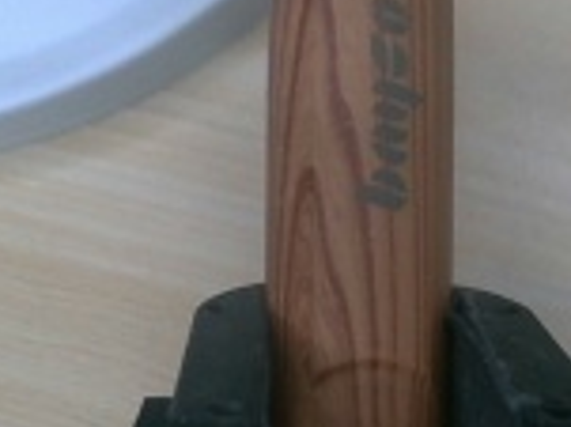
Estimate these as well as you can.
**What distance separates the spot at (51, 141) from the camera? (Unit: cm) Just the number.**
16.9

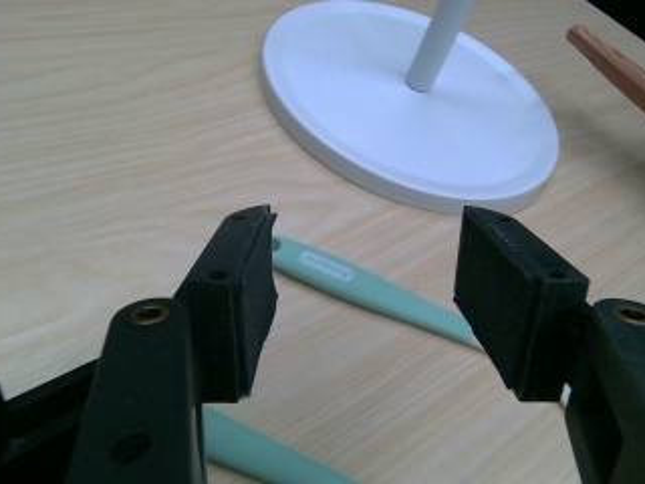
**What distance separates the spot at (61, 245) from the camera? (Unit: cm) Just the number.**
17.9

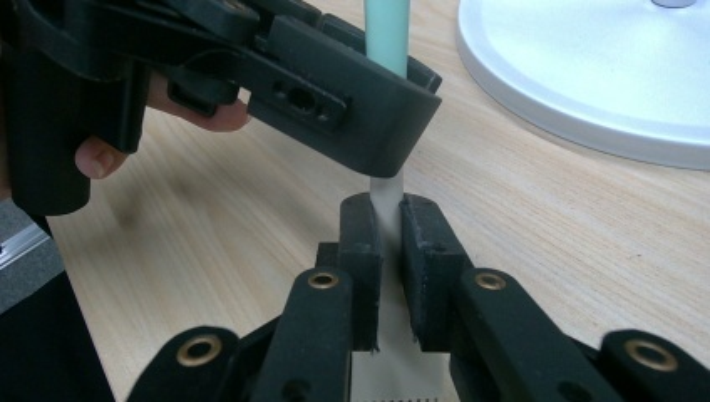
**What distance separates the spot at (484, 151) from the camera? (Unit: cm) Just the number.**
16.2

